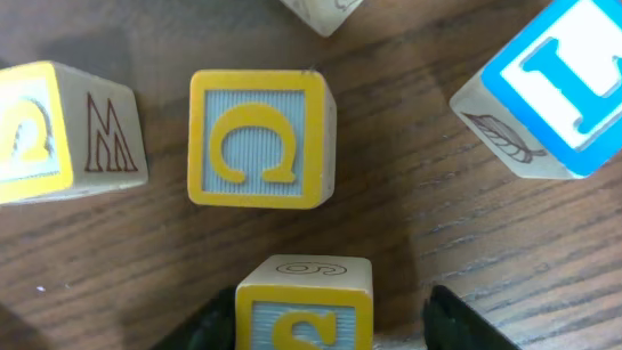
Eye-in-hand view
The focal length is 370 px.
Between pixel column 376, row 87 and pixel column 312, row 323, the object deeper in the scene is pixel column 376, row 87.
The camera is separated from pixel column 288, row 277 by 8.6 cm.
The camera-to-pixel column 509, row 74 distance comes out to 7.3 cm.
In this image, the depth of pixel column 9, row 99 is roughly 8.9 cm.
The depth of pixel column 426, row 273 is 10.4 cm.
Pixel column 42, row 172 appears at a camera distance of 8.8 cm.
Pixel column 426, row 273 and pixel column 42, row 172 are 10.0 cm apart.
